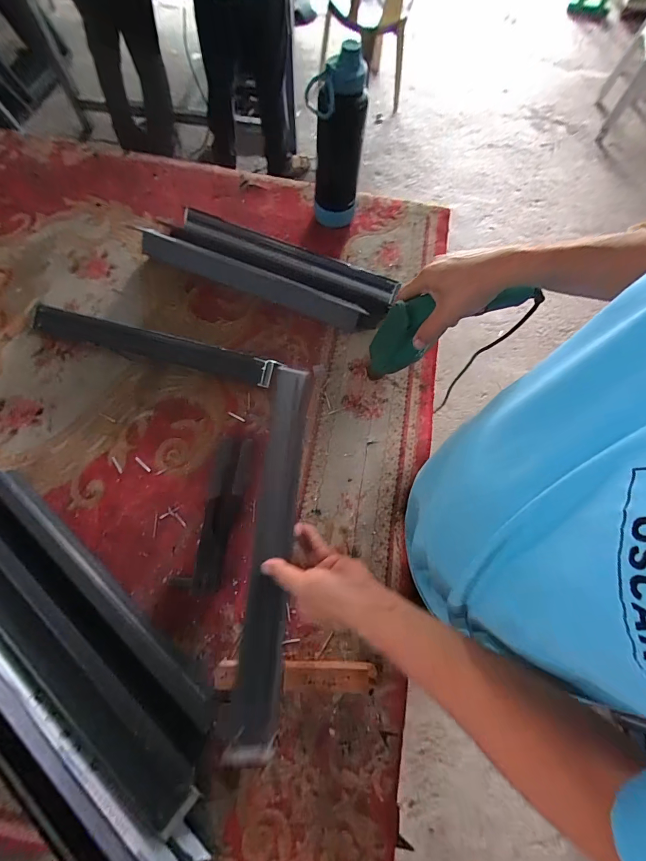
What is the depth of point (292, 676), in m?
0.51
